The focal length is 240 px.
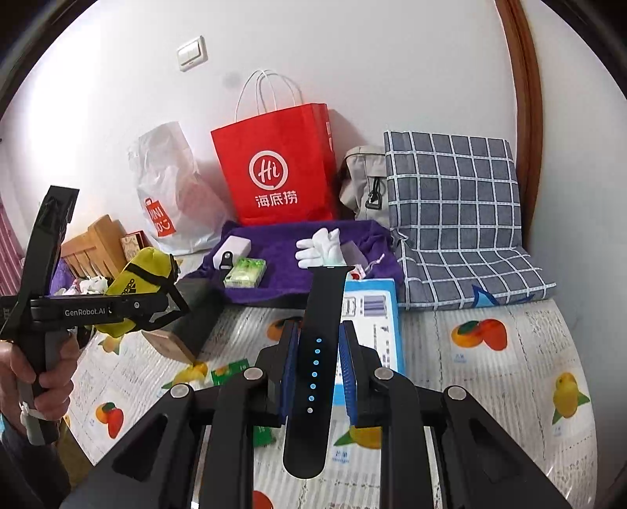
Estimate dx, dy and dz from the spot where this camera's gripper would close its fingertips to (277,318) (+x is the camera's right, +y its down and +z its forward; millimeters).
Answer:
(-61, 41, 216)

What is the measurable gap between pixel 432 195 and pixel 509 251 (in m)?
0.19

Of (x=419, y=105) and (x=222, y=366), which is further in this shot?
(x=419, y=105)

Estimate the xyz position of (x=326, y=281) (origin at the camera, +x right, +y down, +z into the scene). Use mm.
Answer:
(5, 10, 147)

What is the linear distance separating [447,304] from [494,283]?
0.290 ft

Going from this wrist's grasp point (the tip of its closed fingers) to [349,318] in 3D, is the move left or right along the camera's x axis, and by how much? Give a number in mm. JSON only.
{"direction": "right", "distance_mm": 31}

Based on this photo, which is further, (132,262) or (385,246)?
(385,246)

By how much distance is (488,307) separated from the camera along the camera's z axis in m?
0.28

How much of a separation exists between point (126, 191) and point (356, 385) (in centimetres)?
102.6

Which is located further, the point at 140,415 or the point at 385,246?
the point at 385,246

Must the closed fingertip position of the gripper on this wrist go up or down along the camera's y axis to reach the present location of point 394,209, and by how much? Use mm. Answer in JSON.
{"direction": "up", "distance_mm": 129}

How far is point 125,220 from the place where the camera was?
770 mm

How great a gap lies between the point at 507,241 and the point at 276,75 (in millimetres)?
602

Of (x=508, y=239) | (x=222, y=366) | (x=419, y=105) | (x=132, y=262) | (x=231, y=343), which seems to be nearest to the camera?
(x=132, y=262)

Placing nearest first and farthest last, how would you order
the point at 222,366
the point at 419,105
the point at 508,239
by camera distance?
1. the point at 222,366
2. the point at 508,239
3. the point at 419,105

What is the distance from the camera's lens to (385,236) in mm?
421

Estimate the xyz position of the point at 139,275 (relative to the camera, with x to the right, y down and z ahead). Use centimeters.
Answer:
(-18.6, 1.0, 19.9)

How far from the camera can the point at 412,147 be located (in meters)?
0.35

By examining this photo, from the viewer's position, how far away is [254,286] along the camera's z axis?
1.258 feet

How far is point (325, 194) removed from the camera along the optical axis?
0.47 metres

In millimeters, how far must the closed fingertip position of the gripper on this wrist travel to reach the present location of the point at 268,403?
67

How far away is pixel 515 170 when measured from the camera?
12.96 inches

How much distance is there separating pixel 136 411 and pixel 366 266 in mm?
422

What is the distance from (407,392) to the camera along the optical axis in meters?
0.06

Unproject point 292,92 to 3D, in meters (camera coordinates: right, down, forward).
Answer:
(-0.061, -0.396, 0.444)

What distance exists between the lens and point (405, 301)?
11.84 inches

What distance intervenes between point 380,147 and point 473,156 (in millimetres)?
179
